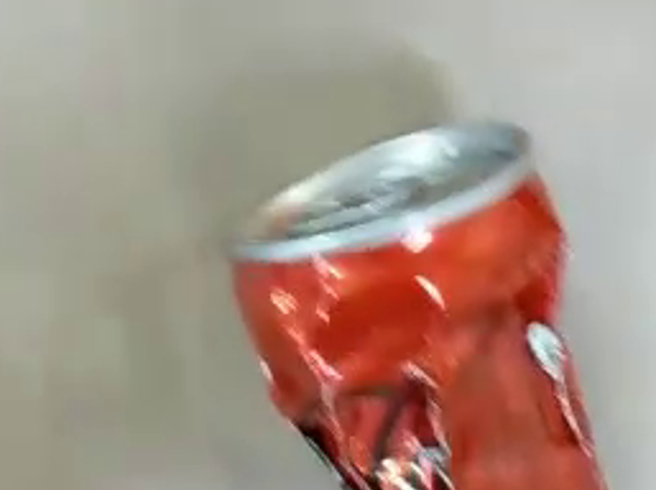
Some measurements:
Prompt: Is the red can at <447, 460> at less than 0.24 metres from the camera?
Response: Yes

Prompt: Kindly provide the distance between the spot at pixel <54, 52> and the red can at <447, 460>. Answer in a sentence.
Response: The segment joining the spot at pixel <54, 52> and the red can at <447, 460> has a length of 0.098 metres.

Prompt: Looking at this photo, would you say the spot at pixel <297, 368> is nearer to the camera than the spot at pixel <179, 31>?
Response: Yes

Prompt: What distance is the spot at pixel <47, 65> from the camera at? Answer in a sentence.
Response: The spot at pixel <47, 65> lies at roughly 0.160 metres from the camera.

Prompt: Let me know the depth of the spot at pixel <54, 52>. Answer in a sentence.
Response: The camera's distance to the spot at pixel <54, 52> comes out to 0.160 metres.

